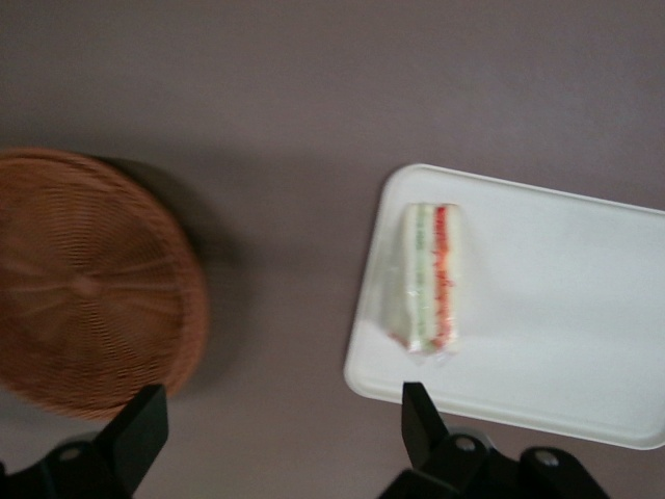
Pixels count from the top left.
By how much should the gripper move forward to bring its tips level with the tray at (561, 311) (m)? 0.252 m
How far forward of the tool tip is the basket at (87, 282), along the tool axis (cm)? 27.6 cm
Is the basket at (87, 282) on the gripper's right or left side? left
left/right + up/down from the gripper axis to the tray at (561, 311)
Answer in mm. right 251 mm, then down 49 mm
